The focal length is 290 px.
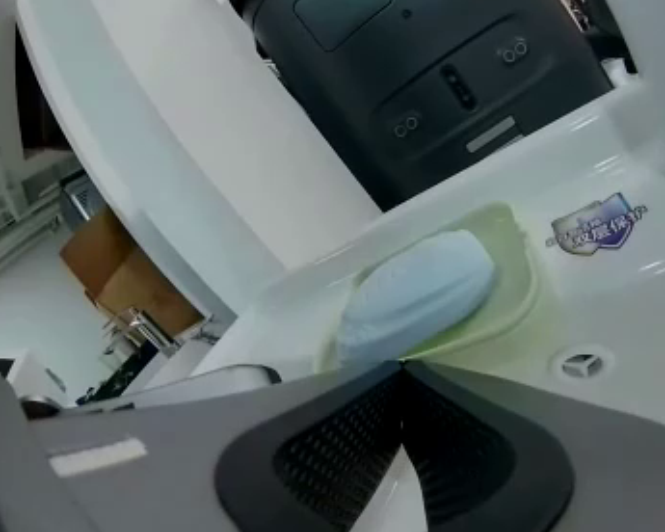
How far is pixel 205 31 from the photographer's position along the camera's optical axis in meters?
0.380

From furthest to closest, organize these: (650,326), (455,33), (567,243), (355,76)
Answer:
(355,76), (455,33), (567,243), (650,326)

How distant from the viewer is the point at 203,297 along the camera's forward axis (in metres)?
1.222

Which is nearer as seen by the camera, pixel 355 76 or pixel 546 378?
pixel 546 378

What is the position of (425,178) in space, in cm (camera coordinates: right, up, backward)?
(16.7, 16.2, -50.2)

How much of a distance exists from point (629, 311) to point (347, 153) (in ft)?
1.765

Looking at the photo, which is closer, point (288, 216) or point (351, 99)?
point (288, 216)

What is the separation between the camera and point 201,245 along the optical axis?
42.5 cm

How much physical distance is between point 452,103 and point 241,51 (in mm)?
373

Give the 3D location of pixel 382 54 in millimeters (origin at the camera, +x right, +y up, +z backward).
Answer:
(69, 355, -412)

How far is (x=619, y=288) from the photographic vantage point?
70 mm

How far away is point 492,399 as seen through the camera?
73 millimetres

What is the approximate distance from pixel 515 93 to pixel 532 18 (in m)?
0.138

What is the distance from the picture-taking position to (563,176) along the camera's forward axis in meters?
0.112

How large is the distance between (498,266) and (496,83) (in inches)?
17.13

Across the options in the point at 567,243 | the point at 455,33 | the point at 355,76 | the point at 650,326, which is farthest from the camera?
the point at 355,76

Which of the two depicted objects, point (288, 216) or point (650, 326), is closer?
point (650, 326)

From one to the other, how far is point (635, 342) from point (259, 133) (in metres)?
0.451

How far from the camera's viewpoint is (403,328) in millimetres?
136

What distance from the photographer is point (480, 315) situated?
4.49 inches

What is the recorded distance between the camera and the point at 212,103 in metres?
0.359

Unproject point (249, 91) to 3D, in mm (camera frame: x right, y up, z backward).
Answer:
(-140, 262, -410)

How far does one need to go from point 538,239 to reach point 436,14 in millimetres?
466
